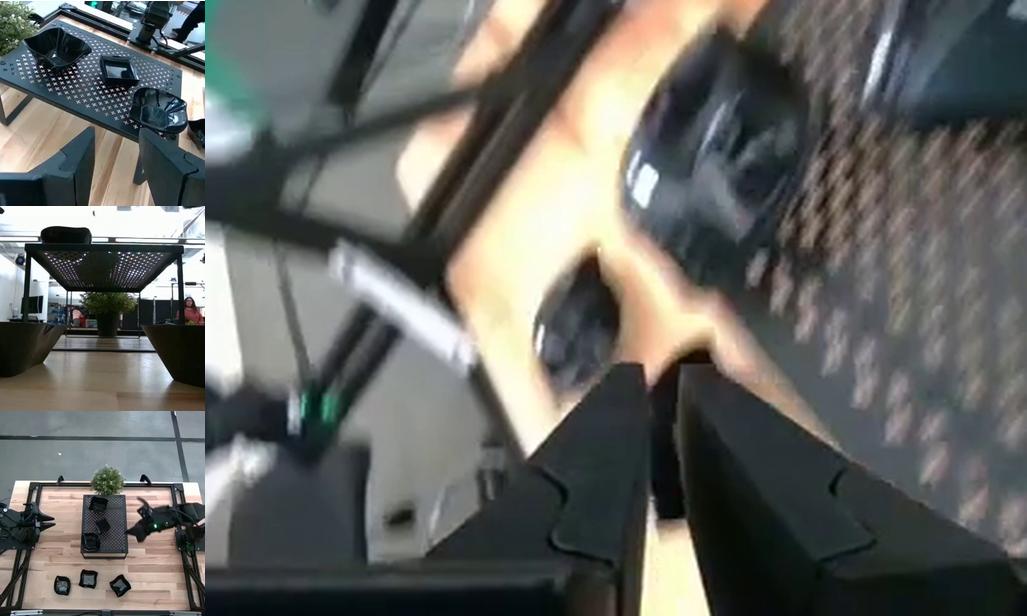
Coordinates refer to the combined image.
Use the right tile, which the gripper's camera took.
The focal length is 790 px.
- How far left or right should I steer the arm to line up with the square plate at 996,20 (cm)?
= 11.1 to the right
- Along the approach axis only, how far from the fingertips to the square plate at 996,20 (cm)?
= 15.3
